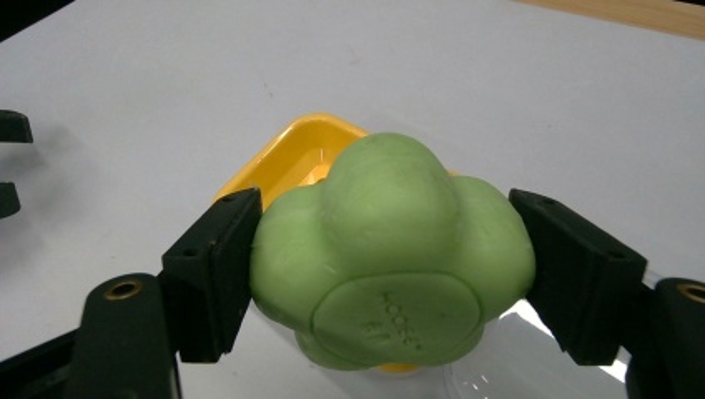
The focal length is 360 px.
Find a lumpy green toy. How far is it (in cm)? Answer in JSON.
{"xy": [393, 253], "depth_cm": 6.4}
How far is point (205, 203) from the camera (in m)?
0.231
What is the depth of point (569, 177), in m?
0.205
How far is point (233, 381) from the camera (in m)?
0.172
